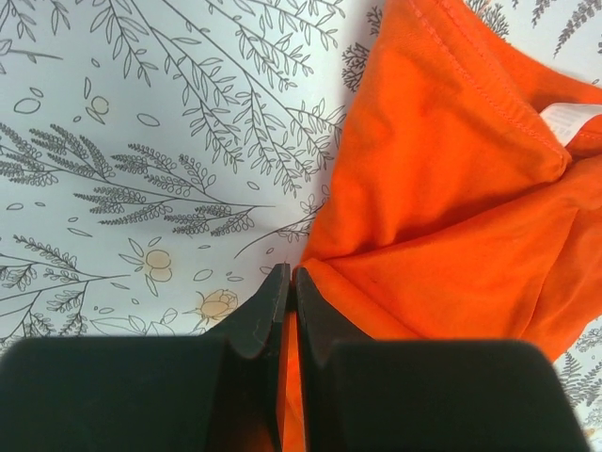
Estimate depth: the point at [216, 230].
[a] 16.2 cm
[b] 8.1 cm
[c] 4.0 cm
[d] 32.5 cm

a

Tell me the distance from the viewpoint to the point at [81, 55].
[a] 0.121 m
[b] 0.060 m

a

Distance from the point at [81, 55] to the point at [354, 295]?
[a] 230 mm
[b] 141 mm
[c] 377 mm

b

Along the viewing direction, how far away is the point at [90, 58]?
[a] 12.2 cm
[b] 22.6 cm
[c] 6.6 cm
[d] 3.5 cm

a

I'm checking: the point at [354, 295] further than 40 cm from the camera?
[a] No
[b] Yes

a

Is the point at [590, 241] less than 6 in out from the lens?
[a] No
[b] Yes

a

